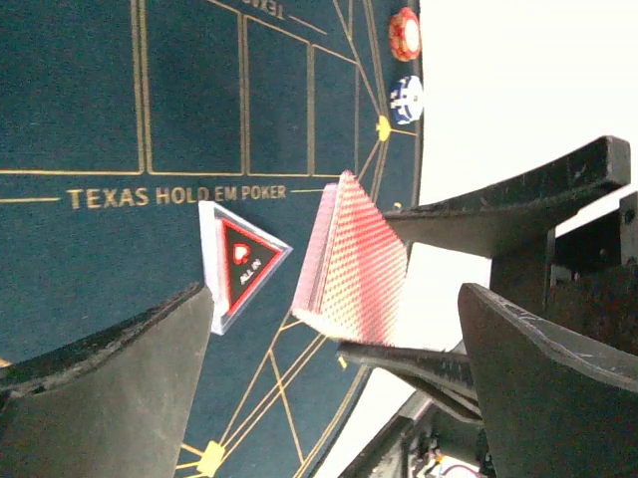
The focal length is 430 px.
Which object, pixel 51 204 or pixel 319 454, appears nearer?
pixel 51 204

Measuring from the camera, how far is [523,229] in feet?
0.626

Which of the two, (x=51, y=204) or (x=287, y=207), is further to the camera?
(x=287, y=207)

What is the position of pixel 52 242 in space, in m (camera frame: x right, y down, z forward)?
(-0.104, 0.001, 0.170)

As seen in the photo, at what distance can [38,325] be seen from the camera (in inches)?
6.65

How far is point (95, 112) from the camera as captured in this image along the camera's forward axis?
0.179 meters

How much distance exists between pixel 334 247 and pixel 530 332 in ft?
0.289

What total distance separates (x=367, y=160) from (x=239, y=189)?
0.149 meters

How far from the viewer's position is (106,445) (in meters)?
0.084

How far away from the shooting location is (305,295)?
163 mm

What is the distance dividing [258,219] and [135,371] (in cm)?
17.3

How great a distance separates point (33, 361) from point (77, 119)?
0.399ft

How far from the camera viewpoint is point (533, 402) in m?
0.089

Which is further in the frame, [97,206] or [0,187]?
[97,206]

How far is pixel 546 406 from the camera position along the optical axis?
0.274ft

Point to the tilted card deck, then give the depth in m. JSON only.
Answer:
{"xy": [356, 263], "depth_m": 0.184}

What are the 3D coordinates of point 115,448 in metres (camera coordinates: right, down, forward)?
(-0.041, 0.042, 0.087)

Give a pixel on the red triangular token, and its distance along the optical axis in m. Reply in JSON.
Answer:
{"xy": [242, 260], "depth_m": 0.241}

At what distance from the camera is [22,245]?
6.39 inches
